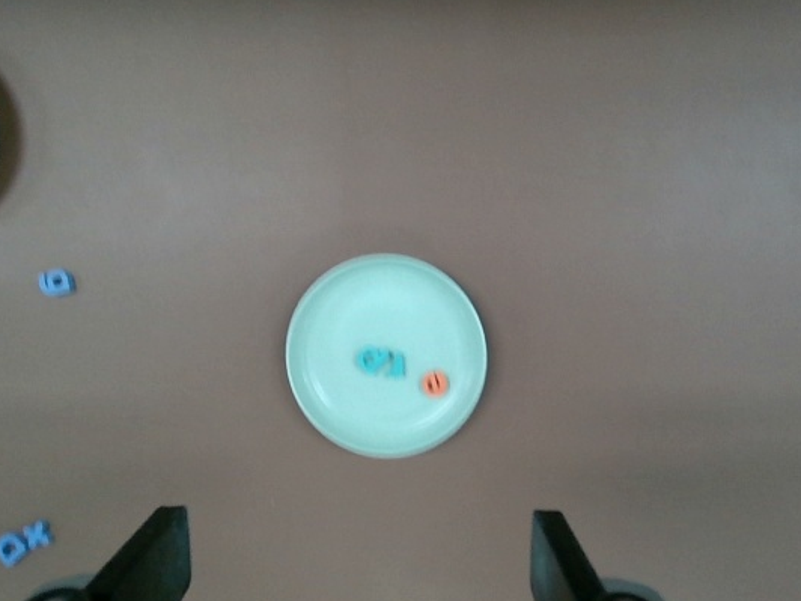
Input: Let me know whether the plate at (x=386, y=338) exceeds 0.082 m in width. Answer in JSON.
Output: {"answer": true}
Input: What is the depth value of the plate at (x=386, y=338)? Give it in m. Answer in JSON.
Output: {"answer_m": 0.593}
